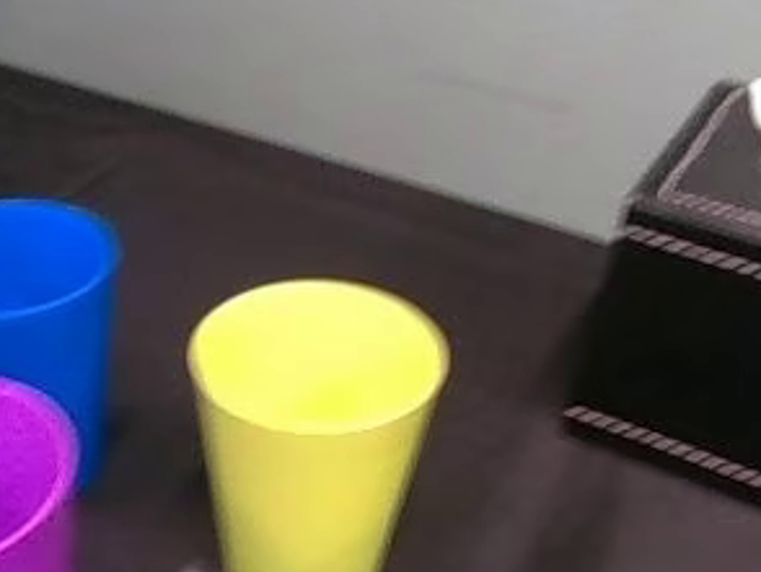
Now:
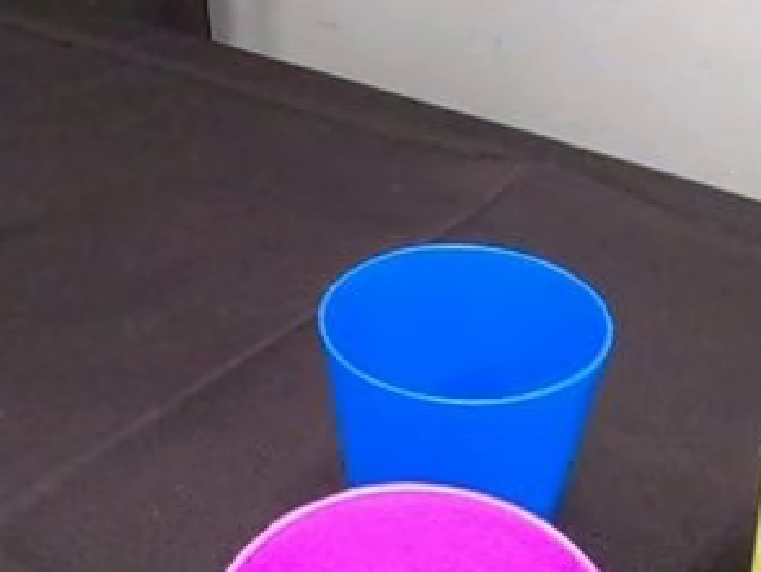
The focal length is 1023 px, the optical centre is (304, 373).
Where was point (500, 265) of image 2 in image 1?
[44, 215]
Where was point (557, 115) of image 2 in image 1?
[214, 88]
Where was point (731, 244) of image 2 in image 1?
[303, 196]
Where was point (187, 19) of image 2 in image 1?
out of view
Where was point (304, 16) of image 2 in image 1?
out of view
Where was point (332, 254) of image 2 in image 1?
out of view
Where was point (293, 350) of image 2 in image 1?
out of view
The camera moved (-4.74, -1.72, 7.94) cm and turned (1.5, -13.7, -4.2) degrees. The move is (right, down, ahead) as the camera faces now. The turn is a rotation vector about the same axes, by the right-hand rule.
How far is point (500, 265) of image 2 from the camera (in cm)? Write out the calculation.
Match in image 1: (44, 215)
Lens distortion: small
With the camera's turn undone = (44, 215) rotated by (-1.5, 13.7, 4.2) degrees = (305, 237)
Parallax in x = 305 - 500 = -195 px
Pixels from centre = 305 - 304 = 1 px
Depth = (focal length * move right - pixels from centre * move ahead) / parallax = (1023 * (-4.74) - 1 * 7.94) / (-195) = (-4849.02 - 7.94) / (-195) = -4856.96 / (-195) = 24.9 cm
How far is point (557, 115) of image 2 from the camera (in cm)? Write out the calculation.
Match in image 1: (214, 88)
Lens distortion: small
With the camera's turn undone = (214, 88) rotated by (-1.5, 13.7, 4.2) degrees = (480, 117)
Parallax in x = 480 - 557 = -77 px
Pixels from centre = 480 - 304 = 176 px
Depth = (focal length * move right - pixels from centre * move ahead) / parallax = (1023 * (-4.74) - 176 * 7.94) / (-77) = (-4849.02 - 1397.44) / (-77) = -6246.46 / (-77) = 81.1 cm
